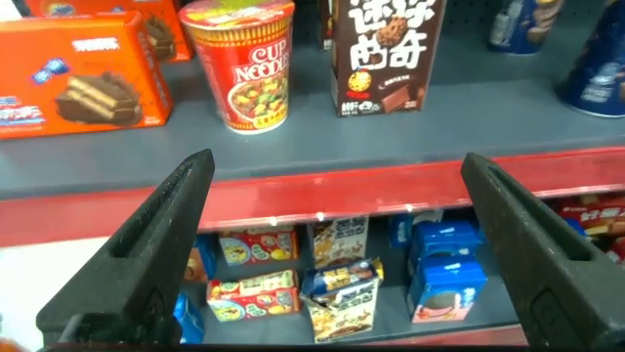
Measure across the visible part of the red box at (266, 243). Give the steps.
Actual size ≈ 15.4 cm
Opposite edges: (221, 248), (297, 241)
Size in pixels = √((297 − 221)² + (248 − 241)²) = 76 px
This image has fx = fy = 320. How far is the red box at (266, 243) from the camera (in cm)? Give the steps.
Depth = focal length × actual size / size in pixels = 320 × 15.4 / 76 = 64.8 cm
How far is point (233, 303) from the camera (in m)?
0.556
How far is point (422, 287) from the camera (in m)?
0.528
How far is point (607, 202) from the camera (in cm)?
63.5
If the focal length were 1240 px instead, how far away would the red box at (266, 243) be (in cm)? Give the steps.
Depth = focal length × actual size / size in pixels = 1240 × 15.4 / 76 = 251.3 cm
